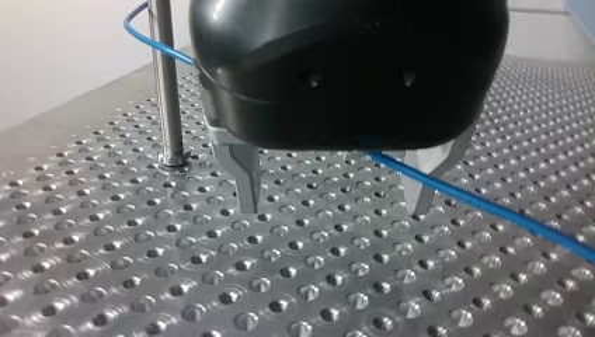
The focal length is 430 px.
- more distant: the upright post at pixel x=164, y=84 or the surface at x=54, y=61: The surface at x=54, y=61.
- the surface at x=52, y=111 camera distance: 337 mm.
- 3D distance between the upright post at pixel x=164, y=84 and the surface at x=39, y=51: 1283 mm.
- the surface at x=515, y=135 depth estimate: 351 mm.
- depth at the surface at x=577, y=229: 227 mm.
